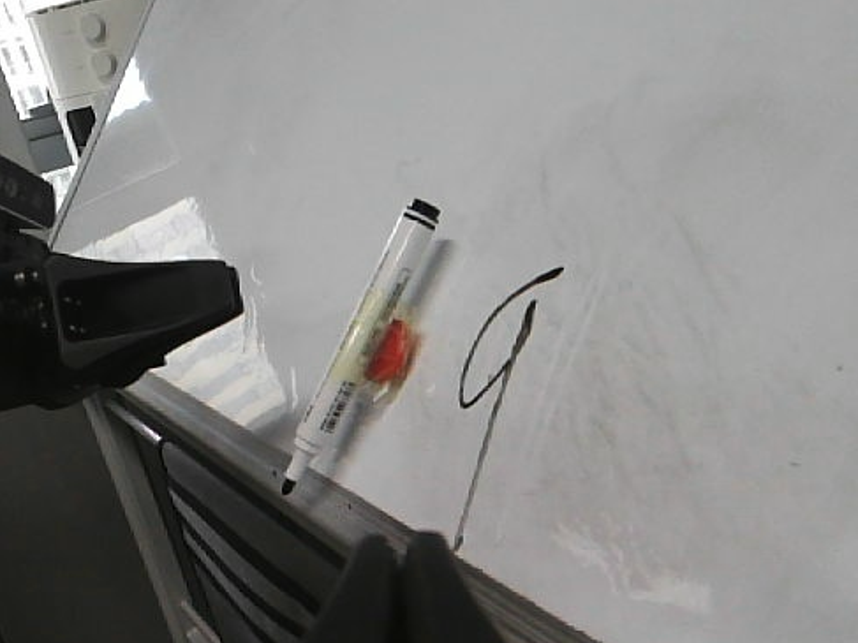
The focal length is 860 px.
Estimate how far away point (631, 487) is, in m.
0.26
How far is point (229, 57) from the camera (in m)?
0.64
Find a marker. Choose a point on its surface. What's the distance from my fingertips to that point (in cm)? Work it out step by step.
Where the fingertips would meet: at (404, 596), depth ≈ 11.7 cm
Marker: at (402, 256), depth ≈ 35.6 cm
Forward = object depth - fingertip depth = 35.6 - 11.7 = 23.9 cm
Right of the fingertips ≈ 0.0 cm
Down from the fingertips ≈ -7.6 cm
Total distance = sqrt(forward^2 + right^2 + down^2) = sqrt(23.9^2 + 0.0^2 + (-7.6)^2) = 25.1 cm
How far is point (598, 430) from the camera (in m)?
0.28
